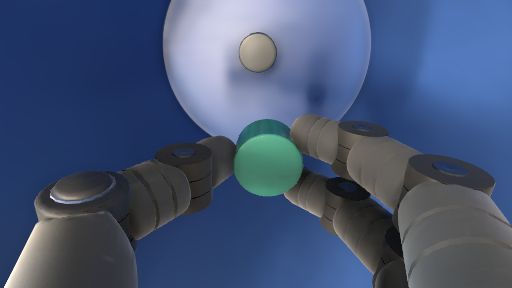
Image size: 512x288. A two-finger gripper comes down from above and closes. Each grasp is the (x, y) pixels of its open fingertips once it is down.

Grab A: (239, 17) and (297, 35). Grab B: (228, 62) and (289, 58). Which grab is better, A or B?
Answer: B

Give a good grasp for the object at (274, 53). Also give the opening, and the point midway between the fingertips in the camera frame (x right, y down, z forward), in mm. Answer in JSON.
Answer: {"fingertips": [[229, 43], [286, 59]], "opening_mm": 57, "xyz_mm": [2, -88, 273]}

